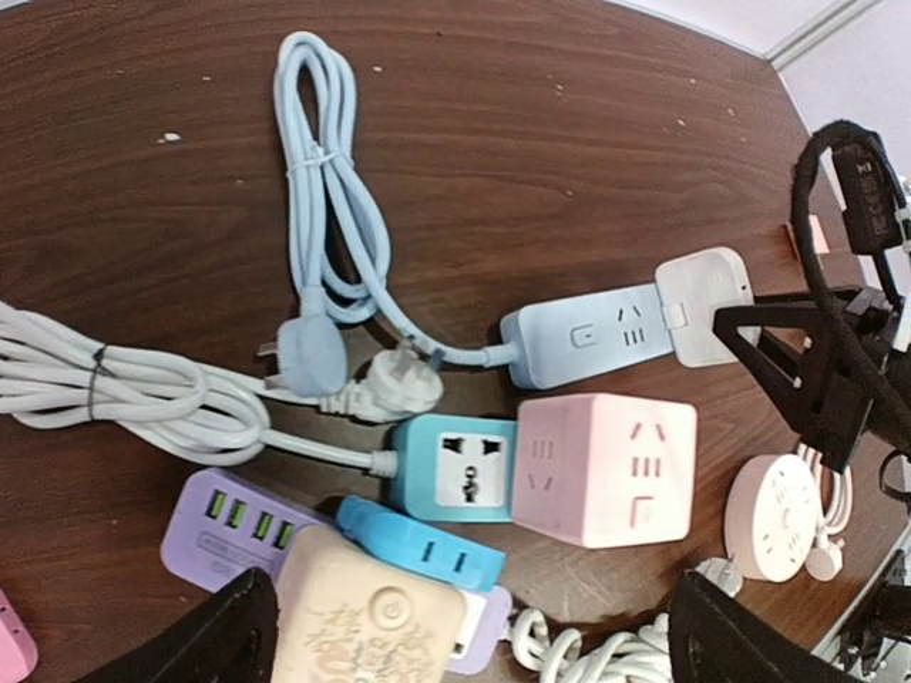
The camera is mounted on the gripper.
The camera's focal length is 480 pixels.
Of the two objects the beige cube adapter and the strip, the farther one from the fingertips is the strip.
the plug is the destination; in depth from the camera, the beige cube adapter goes farther
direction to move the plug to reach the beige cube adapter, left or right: left
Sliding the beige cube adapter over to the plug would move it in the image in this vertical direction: up.
